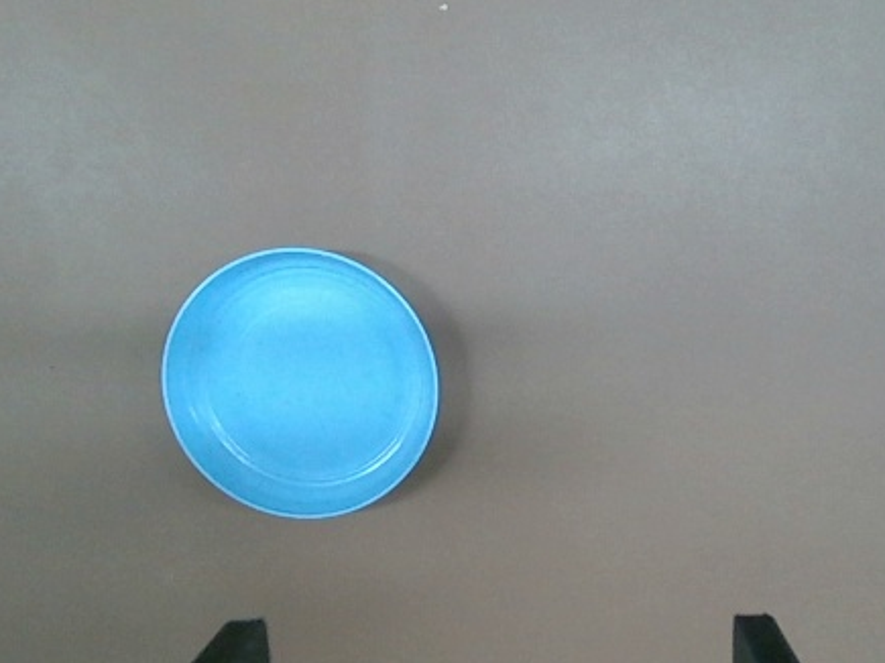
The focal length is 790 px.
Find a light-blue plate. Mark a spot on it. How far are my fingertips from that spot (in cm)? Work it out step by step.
Where the fingertips would meet: pixel (502, 631), depth ≈ 16.4 cm
Light-blue plate: pixel (298, 373), depth ≈ 57.1 cm
Ahead = object depth - fingertip depth = 57.1 - 16.4 = 40.7 cm
Right of the fingertips ≈ -17.5 cm
Down from the fingertips ≈ -3.9 cm
Total distance = √(ahead² + right² + down²) = √(40.7² + (-17.5)² + (-3.9)²) = 44.5 cm
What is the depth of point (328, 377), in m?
0.571
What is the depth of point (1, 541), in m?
0.600
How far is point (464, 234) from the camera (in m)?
0.561
